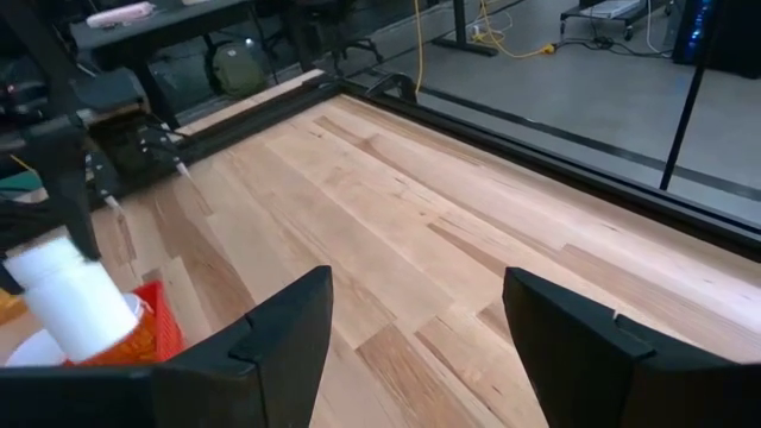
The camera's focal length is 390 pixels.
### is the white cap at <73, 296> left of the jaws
yes

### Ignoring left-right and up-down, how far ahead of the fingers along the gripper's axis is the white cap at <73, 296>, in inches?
3.7 in

